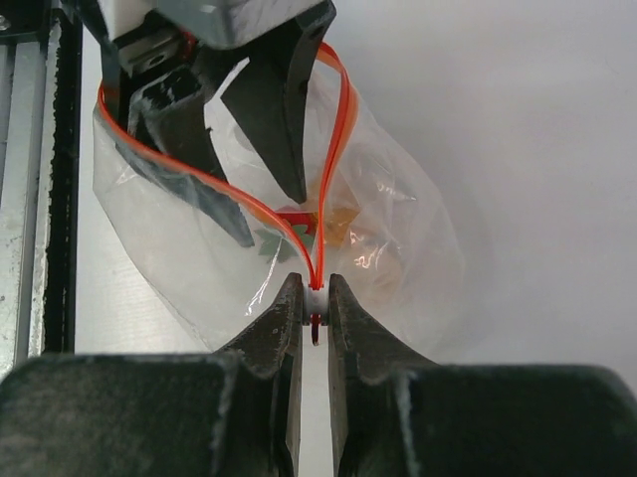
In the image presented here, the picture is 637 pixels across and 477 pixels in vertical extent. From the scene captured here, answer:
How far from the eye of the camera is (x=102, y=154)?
0.34 meters

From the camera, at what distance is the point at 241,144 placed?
0.34m

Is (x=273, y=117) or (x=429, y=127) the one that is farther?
(x=429, y=127)

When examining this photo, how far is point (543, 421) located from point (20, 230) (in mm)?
387

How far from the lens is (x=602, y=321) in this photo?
0.988ft

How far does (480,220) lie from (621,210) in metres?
0.13

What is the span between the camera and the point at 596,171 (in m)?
0.35

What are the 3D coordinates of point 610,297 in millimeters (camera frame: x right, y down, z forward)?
(231, 48, 308)

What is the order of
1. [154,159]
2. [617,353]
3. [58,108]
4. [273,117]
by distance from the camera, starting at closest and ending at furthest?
[154,159]
[273,117]
[617,353]
[58,108]

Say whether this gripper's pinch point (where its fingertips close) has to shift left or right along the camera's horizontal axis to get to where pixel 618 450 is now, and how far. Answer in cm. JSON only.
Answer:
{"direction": "right", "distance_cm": 2.5}

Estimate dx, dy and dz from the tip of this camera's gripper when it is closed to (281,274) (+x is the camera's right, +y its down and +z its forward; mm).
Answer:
(-31, 13, 166)

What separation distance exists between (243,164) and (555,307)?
11.14 inches

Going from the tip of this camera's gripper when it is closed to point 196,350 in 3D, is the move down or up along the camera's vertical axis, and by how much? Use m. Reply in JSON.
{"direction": "down", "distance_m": 0.066}

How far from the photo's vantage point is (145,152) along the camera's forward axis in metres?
0.16

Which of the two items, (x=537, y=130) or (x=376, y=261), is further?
(x=537, y=130)

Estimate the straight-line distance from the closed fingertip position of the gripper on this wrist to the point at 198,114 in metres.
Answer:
0.08

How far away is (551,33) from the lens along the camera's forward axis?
40.6 centimetres

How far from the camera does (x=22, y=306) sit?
0.956 feet

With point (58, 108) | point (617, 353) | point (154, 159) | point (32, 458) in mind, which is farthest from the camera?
point (58, 108)

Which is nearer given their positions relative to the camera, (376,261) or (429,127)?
(376,261)

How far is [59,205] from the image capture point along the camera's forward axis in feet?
1.06

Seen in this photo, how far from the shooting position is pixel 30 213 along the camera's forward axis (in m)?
0.32

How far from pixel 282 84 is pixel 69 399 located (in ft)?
0.55

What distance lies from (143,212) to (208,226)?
0.182ft

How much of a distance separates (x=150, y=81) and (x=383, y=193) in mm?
234

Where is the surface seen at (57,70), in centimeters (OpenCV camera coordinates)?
(-25.4, -16.2, 36.9)

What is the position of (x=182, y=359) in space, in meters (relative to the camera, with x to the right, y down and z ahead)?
(-0.012, 0.011, 0.034)
